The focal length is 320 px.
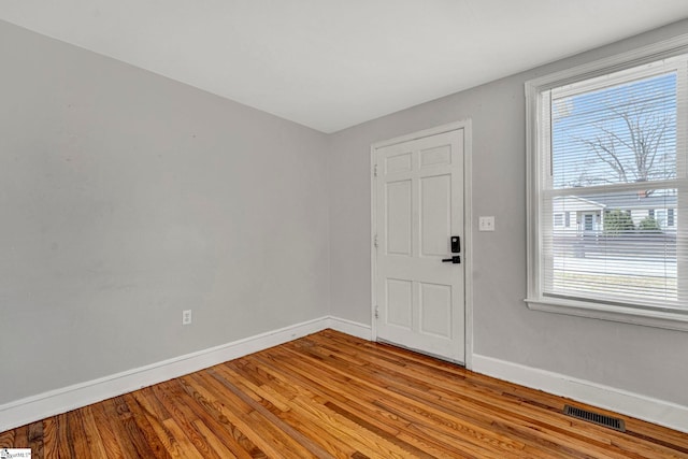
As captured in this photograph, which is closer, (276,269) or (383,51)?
(383,51)

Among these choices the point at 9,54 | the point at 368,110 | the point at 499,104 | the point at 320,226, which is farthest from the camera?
the point at 320,226

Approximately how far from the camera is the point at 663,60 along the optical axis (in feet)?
6.50

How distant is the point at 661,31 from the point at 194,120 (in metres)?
3.41

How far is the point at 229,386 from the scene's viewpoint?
248cm

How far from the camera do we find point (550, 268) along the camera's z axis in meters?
2.41

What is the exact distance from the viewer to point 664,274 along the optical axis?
1.98 metres

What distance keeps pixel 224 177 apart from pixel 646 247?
10.8 feet

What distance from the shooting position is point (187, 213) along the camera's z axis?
2734 mm

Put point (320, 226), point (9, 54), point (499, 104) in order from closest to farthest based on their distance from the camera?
point (9, 54) < point (499, 104) < point (320, 226)

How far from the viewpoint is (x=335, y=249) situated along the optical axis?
3.93 meters

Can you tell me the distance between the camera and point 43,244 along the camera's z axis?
2068mm

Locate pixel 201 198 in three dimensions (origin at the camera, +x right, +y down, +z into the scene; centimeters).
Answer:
(-127, -28, 282)

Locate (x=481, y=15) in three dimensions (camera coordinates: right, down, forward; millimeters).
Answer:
(819, -1279, 1888)

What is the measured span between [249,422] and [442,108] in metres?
2.97

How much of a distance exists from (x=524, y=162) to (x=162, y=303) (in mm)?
3116

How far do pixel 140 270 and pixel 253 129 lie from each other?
1.67 metres

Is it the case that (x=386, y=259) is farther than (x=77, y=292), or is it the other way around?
(x=386, y=259)

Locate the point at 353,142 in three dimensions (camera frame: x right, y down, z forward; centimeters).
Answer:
(11, -103, 372)

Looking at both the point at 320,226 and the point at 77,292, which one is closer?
the point at 77,292

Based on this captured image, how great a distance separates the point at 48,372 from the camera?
81.7 inches

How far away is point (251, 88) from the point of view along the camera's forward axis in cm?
281

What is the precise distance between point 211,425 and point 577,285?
2.68 meters
